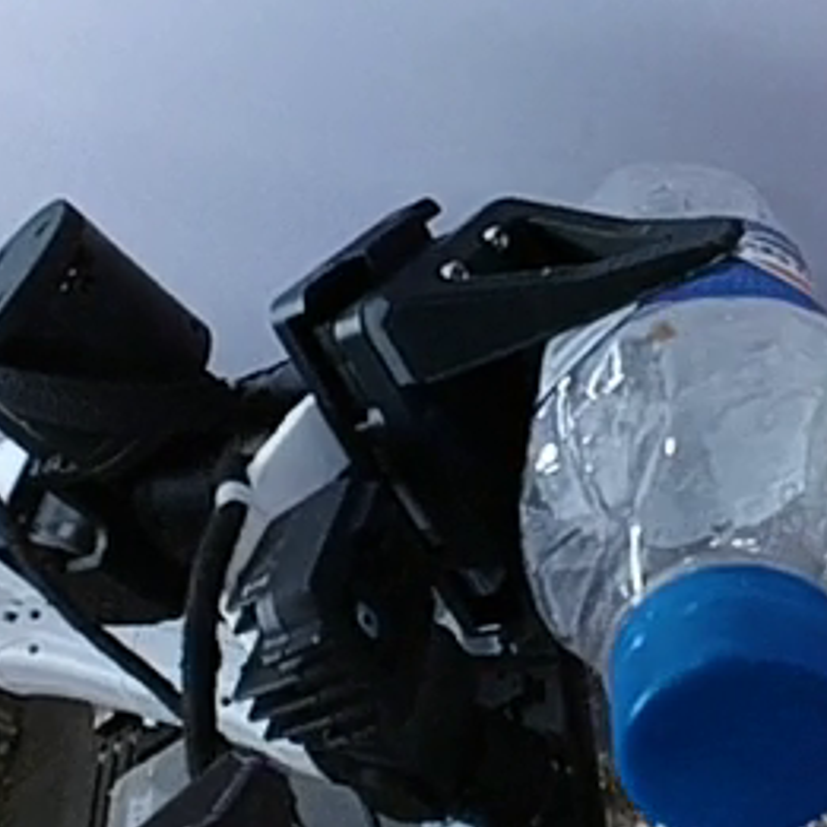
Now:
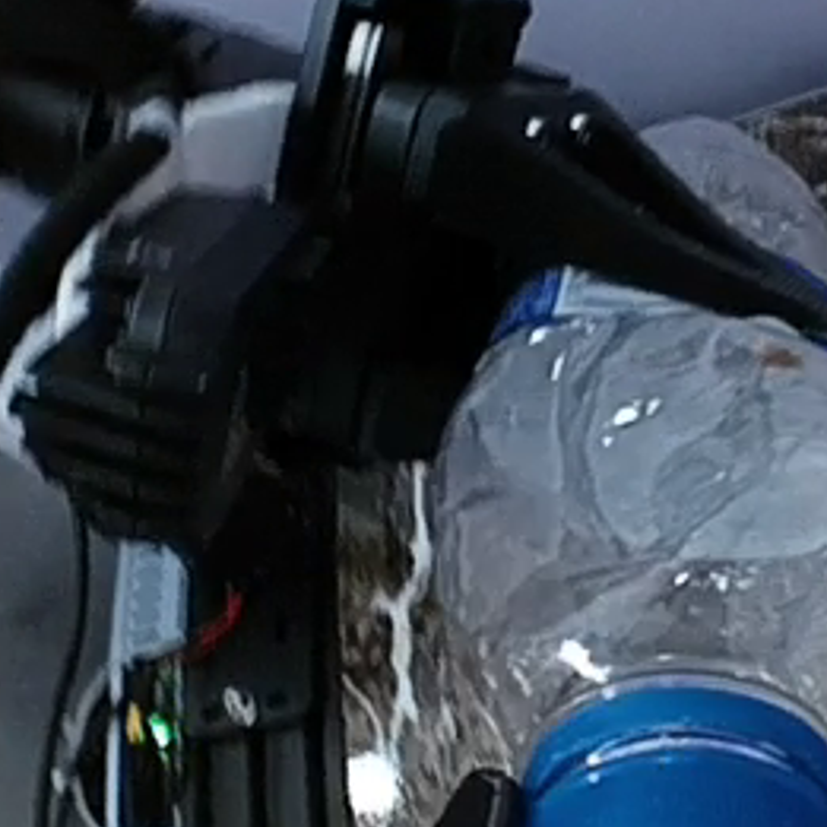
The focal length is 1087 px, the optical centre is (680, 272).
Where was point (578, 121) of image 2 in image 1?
moved
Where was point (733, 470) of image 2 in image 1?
moved
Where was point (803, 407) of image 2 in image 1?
moved
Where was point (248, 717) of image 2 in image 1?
out of view
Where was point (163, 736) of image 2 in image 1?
out of view
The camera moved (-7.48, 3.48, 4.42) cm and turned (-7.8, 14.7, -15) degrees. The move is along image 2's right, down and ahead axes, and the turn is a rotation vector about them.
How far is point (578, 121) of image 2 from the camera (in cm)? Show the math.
Match in image 1: it moved, so can't triangulate
Depth by eye ~ 18.6 cm
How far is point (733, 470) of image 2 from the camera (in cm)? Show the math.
Match in image 1: it moved, so can't triangulate
Depth by eye ~ 12.8 cm
